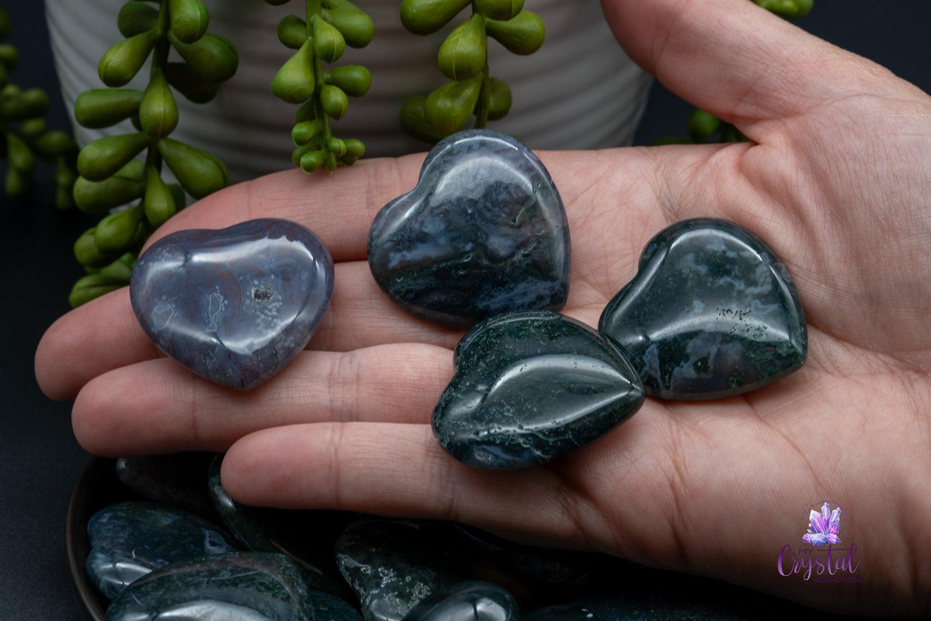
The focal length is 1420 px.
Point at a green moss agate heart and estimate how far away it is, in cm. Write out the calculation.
Location: (708, 313)
Edge pixels: (606, 307), (803, 320)
Size in pixels = √((803 - 606)² + (320 - 307)²) = 197 px
Real size ≈ 3.6 cm
Depth = focal length × real size / size in pixels = 1420 × 3.6 / 197 = 25.9 cm
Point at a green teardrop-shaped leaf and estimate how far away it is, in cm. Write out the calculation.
Location: (109, 154)
Edge pixels: (77, 170), (148, 137)
Size in pixels = √((148 - 77)² + (170 - 137)²) = 78 px
Real size ≈ 1.5 cm
Depth = focal length × real size / size in pixels = 1420 × 1.5 / 78 = 27.3 cm
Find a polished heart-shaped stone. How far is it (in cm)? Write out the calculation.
Location: (532, 391)
Edge pixels: (433, 417), (632, 367)
Size in pixels = √((632 - 433)² + (417 - 367)²) = 205 px
Real size ≈ 3.5 cm
Depth = focal length × real size / size in pixels = 1420 × 3.5 / 205 = 24.2 cm
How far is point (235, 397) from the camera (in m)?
0.259
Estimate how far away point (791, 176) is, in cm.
27.5
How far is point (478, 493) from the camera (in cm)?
24.6
